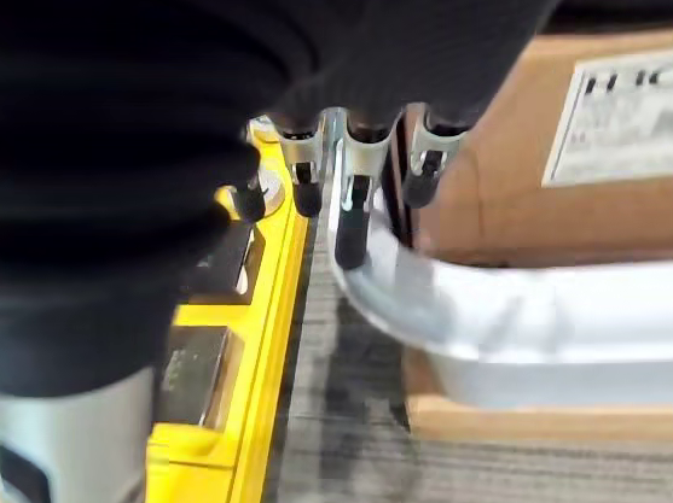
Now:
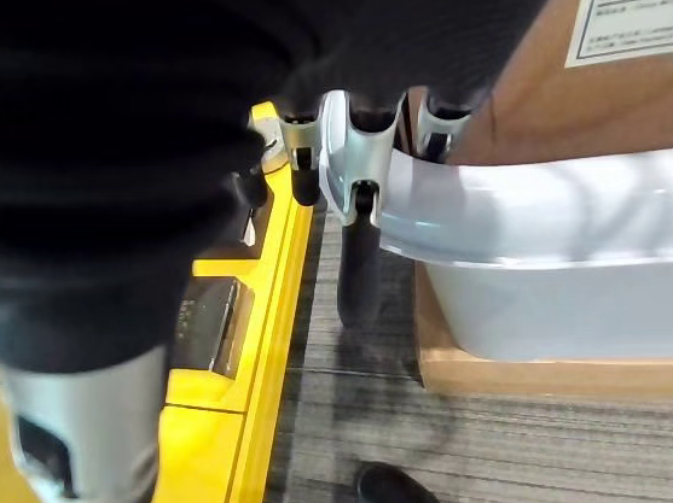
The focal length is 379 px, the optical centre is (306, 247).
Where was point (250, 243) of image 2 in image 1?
[242, 290]
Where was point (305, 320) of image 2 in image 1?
[292, 362]
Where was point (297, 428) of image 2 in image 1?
[283, 476]
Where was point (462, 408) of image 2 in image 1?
[446, 453]
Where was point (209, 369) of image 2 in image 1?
[200, 423]
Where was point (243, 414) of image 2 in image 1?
[233, 468]
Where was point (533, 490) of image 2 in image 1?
out of view
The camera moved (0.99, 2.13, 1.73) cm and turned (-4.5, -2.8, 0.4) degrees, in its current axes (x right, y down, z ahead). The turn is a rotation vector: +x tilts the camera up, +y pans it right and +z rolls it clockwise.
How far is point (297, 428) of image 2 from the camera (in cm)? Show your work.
Match in image 1: (283, 476)
Lens distortion: small
Corrected for the turn = (283, 476) rotated by (4.5, 2.8, -0.4) degrees = (304, 437)
Shift in y = 437 − 428 = 9 px, too small to triangulate
Estimated depth ≈ 55.7 cm
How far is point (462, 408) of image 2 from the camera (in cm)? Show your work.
Match in image 1: (446, 453)
Lens distortion: small
Corrected for the turn = (446, 453) rotated by (4.5, 2.8, -0.4) degrees = (463, 418)
Shift in y = 418 − 408 = 10 px
Pixels from centre = 418 − 247 = 171 px
Depth = (focal length × move down − pixels from centre × move ahead) / shift = (379 × 2.13 − 171 × 1.73) / 10 = (807.27 − 295.83) / 10 = 511.44 / 10 = 51.1 cm
